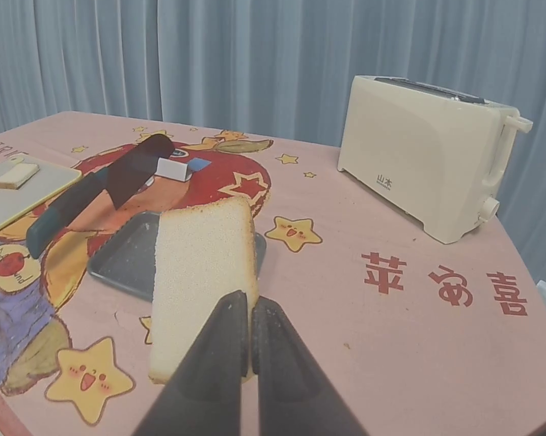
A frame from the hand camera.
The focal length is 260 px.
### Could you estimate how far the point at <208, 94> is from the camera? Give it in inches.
40.8

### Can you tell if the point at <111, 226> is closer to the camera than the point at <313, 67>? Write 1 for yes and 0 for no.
1

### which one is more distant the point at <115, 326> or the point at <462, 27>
point at <462, 27>

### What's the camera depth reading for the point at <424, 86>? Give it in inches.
12.7

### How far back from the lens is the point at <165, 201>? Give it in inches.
13.1

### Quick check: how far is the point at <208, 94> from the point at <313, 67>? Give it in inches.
18.5

